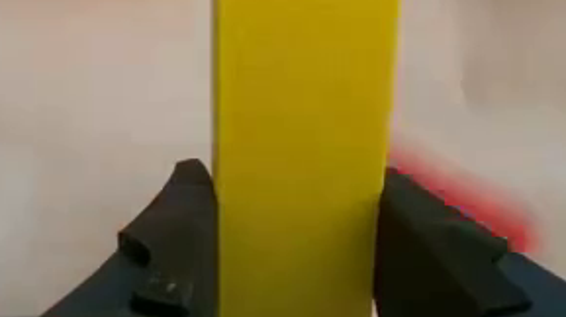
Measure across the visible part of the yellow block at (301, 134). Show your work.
Real size ≈ 2.5 cm
Opposite edges: (216, 134), (386, 134)
Size in pixels = 386 - 216 = 170 px
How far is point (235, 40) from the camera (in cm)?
8.8
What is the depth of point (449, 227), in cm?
8.1
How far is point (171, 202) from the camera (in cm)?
9.0
